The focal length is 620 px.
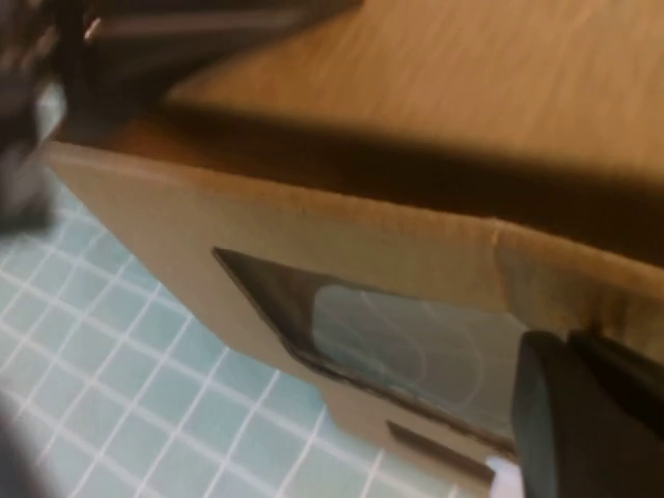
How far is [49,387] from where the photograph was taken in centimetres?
39.4

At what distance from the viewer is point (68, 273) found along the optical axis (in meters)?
0.445

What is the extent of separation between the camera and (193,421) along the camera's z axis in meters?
0.349

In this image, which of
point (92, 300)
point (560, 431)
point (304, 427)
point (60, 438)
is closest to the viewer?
point (560, 431)

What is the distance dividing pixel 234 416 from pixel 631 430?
289 millimetres

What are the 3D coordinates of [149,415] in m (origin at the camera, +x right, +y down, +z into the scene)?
(-0.099, 0.091, 0.359)

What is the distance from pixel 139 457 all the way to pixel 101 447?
27 millimetres

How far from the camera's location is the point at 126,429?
0.360 meters

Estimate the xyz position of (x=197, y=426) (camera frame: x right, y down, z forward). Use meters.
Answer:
(-0.069, 0.094, 0.346)

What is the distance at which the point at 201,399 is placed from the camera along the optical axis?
355 millimetres

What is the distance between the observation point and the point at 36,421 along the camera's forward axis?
383mm

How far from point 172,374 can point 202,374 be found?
20 mm

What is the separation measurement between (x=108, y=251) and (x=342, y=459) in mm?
234

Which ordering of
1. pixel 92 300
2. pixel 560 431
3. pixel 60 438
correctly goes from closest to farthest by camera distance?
pixel 560 431
pixel 60 438
pixel 92 300

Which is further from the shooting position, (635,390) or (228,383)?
(228,383)

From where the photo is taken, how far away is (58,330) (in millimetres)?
418

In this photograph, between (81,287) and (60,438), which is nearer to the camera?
(60,438)

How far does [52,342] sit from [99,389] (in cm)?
5.8

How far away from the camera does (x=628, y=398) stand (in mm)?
90

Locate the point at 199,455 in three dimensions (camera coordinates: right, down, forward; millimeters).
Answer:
(-66, 107, 336)

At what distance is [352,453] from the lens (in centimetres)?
31.1

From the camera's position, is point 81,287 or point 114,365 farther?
point 81,287
